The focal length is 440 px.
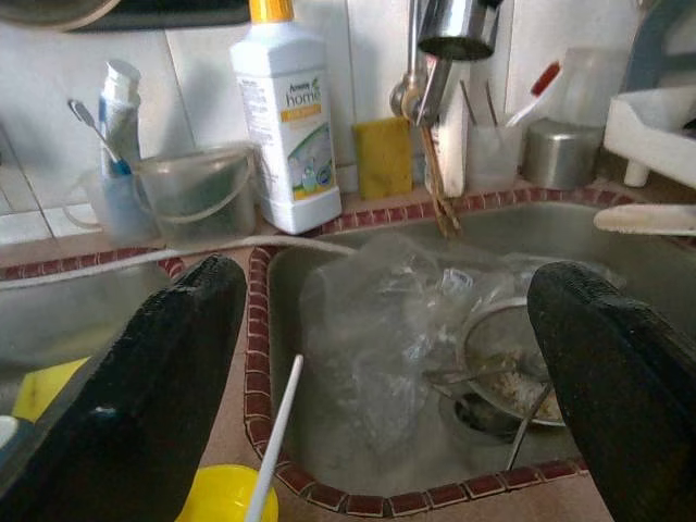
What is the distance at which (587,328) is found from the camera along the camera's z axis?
0.254ft

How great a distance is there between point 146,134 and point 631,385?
0.535m

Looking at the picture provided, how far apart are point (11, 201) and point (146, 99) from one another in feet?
0.671

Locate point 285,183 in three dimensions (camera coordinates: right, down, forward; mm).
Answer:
(-67, -75, 453)

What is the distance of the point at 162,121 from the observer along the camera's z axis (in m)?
0.495

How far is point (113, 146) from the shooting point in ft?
1.414

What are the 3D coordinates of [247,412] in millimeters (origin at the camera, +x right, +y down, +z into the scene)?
(-65, 99, 275)

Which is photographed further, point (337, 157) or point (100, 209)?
point (337, 157)

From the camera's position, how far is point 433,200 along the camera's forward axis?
1.733 ft

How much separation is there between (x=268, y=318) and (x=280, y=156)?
0.168m

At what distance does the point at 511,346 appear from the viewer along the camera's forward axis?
502mm

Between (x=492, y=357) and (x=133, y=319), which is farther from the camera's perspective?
(x=492, y=357)

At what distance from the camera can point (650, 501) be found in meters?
0.064

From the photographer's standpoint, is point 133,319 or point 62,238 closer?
point 133,319

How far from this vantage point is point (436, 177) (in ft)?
1.703

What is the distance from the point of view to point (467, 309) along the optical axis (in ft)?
1.685

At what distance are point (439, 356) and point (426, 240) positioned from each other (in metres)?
0.136

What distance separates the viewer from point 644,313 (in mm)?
73

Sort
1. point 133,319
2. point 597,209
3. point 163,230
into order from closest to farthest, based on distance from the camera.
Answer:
1. point 133,319
2. point 163,230
3. point 597,209

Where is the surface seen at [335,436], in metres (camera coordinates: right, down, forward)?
(-0.015, 0.182, 0.440)

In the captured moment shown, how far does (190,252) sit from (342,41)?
28.7 cm

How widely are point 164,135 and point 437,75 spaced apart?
0.311 meters

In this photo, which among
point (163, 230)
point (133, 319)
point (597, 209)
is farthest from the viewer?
point (597, 209)
